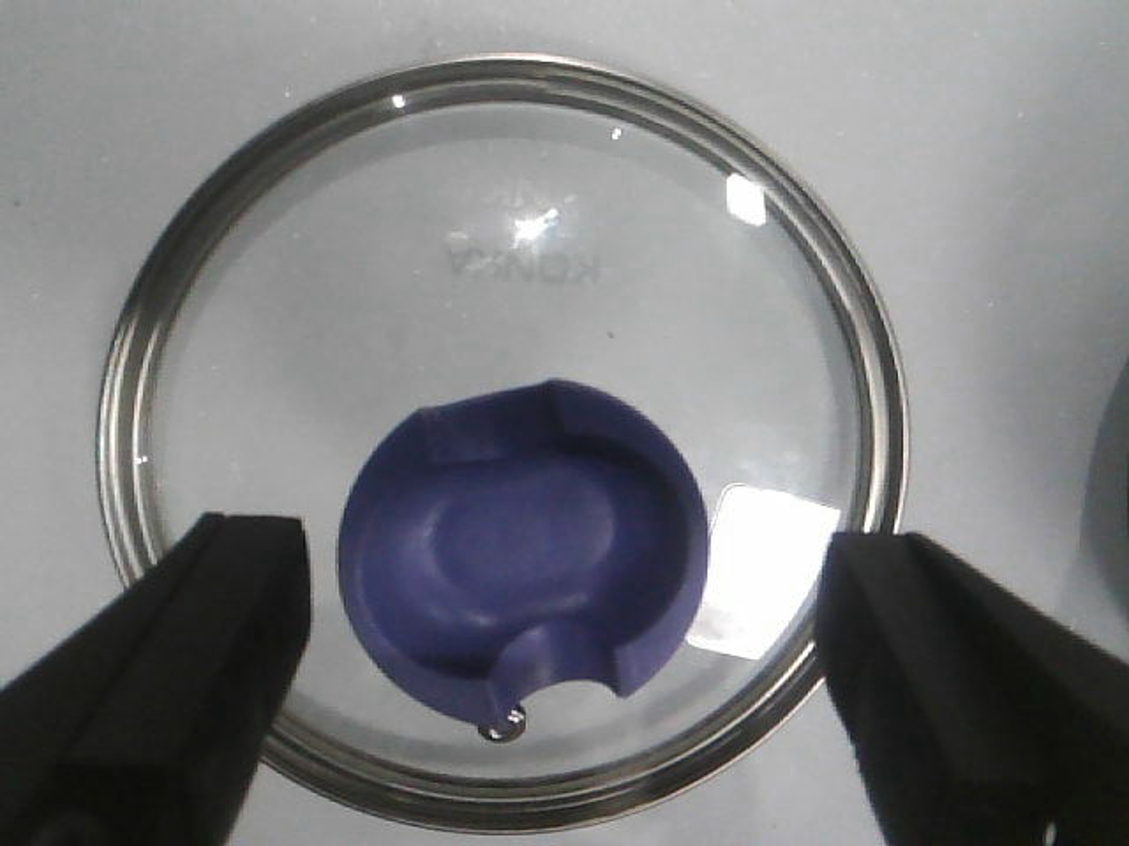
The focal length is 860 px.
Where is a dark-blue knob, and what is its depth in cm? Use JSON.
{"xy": [521, 549], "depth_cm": 15.1}
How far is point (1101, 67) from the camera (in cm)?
19.4
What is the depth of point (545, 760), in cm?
21.4
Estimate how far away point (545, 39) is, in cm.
18.5
